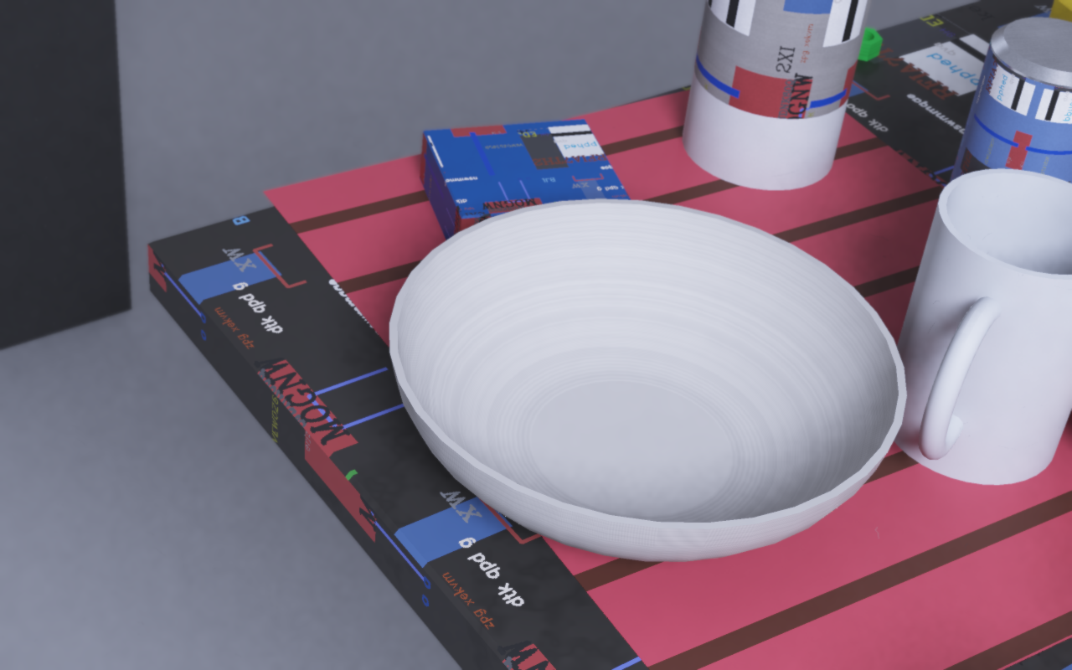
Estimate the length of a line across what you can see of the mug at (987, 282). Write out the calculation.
True span ≈ 12.3 cm
Edges: (980, 483), (991, 169)
Apparent span = √((991 - 980)² + (483 - 169)²) = 314 px
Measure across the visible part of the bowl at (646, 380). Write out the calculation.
True span ≈ 18.8 cm
Edges: (389, 344), (902, 417)
Apparent span = √((902 - 389)² + (417 - 344)²) = 518 px
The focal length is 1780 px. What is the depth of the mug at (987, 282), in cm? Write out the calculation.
Distance = focal length × true span / apparent span = 1780 × 12.3 / 314 = 69.7 cm
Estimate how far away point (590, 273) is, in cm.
74.3
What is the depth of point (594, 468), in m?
0.683
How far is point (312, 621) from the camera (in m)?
1.775
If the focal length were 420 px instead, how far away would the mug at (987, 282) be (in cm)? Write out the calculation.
Distance = focal length × true span / apparent span = 420 × 12.3 / 314 = 16.5 cm
